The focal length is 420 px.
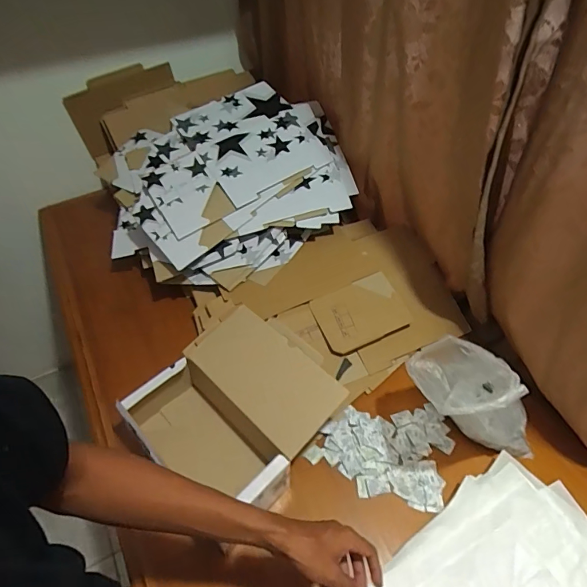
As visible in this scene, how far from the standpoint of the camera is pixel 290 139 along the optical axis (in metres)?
1.000

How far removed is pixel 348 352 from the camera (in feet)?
2.763

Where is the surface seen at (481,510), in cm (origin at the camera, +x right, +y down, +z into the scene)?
(29.6, 34.1, 66.0)

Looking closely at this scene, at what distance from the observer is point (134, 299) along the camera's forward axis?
1.016m

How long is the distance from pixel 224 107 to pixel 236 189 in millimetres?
229

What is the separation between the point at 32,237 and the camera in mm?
1214

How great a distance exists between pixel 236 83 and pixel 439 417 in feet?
3.517

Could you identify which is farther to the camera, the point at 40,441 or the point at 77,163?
the point at 77,163

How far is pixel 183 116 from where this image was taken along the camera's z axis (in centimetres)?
98.9

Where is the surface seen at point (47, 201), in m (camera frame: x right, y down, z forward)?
(-0.696, -0.261, 1.183)

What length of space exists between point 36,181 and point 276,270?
745mm

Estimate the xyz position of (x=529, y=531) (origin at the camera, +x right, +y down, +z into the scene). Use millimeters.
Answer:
(361, 363, 640)

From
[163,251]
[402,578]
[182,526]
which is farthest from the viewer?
[163,251]

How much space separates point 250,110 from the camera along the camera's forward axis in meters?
1.020

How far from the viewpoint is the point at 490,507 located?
661mm

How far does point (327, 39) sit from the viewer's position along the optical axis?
0.936 metres

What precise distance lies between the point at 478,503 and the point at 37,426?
2.087ft

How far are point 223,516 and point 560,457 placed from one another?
615 millimetres

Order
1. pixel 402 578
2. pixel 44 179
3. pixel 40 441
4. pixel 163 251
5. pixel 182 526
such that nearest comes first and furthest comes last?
1. pixel 40 441
2. pixel 182 526
3. pixel 402 578
4. pixel 163 251
5. pixel 44 179

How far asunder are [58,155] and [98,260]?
0.307 m

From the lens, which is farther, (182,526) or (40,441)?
(182,526)

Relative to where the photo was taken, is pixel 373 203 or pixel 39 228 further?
pixel 39 228

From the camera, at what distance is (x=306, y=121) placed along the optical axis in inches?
40.26
